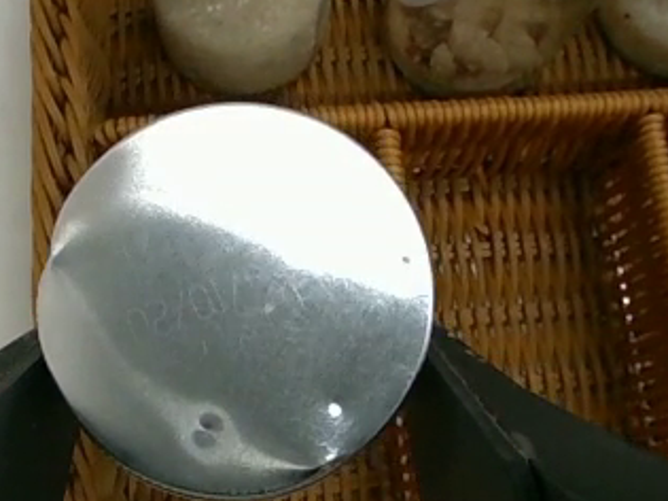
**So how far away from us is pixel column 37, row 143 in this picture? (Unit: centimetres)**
It's roughly 23.9 centimetres from the lens.

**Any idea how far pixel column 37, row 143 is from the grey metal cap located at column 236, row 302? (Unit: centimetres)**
Somewhere around 14.9 centimetres.

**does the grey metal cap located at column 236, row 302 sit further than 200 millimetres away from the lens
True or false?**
False

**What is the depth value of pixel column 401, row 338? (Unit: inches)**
I'd say 4.6 inches.

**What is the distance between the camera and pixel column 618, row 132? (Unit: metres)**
It's roughly 0.274 metres from the lens.

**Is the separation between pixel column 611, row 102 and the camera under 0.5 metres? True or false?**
True

